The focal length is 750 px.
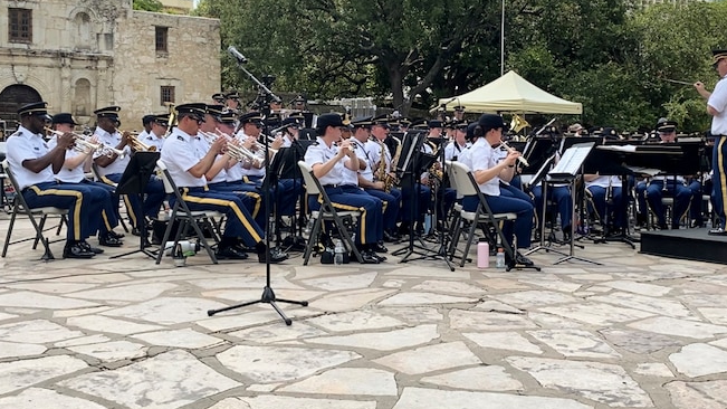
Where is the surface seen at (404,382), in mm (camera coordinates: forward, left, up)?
(4145, -230, -985)

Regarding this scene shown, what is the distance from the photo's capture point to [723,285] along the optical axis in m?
7.15

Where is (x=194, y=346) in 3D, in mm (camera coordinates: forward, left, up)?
(4834, 1077, -909)

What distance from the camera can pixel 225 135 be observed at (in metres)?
8.59

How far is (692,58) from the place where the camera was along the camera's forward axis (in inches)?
1121

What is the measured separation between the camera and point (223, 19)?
1406 inches

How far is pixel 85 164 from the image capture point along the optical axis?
400 inches

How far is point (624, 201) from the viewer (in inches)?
409

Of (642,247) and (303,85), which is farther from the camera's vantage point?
(303,85)

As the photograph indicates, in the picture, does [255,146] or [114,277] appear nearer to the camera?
[114,277]

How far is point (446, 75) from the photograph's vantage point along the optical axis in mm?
30340

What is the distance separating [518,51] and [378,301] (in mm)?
22592

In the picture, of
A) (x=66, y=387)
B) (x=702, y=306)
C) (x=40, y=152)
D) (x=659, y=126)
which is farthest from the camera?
(x=659, y=126)

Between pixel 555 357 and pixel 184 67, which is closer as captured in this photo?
pixel 555 357

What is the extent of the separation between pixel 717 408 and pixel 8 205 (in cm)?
1338

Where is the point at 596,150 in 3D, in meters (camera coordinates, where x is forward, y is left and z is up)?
(9.39, -2.98, 0.69)

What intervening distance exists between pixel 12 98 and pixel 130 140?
23.5m

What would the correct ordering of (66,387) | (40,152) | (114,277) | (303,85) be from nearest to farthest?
(66,387), (114,277), (40,152), (303,85)

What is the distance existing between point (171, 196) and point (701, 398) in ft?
20.5

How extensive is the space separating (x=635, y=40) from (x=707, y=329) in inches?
1003

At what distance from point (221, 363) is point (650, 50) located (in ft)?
90.5

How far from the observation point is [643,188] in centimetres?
1155

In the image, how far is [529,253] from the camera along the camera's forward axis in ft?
28.3
